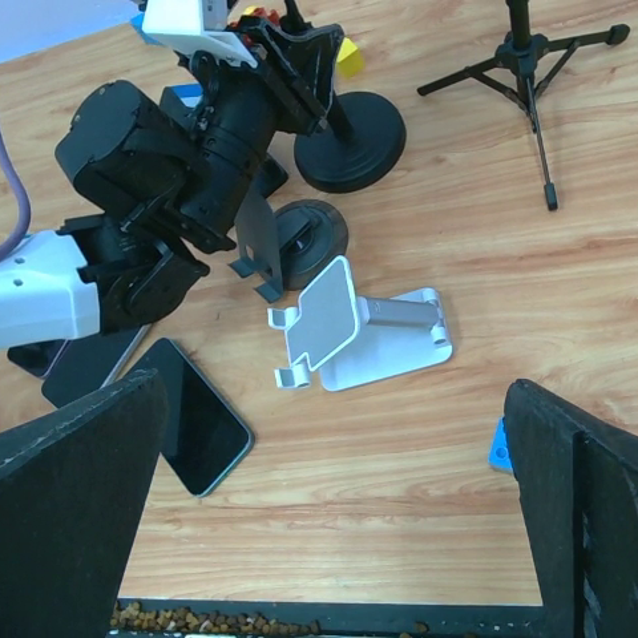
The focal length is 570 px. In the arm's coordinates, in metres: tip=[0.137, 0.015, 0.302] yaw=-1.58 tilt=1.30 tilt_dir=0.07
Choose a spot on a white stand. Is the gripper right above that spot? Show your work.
White stand: pixel (358, 326)
Where the gripper would land: (467, 497)
Error right in the picture ≈ -0.052 m
Error up in the picture ≈ 0.101 m
Picture right, in the arm's axes = (cos(yaw), sin(yaw)) = (cos(-1.58), sin(-1.58)) = (-0.009, -1.000)
Picture up, in the arm's axes = (-sin(yaw), cos(yaw)) = (1.000, -0.009)
Move = error right × picture right + error up × picture up = -0.052 × (-0.009, -1.000) + 0.101 × (1.000, -0.009) = (0.101, 0.051) m
New position = tip + move = (0.137, 0.015) + (0.101, 0.051) = (0.238, 0.066) m
Length of the move = √(0.101² + 0.051²) = 0.113 m
Lined up (within 0.02 m)? 0.113 ≥ 0.02, so no
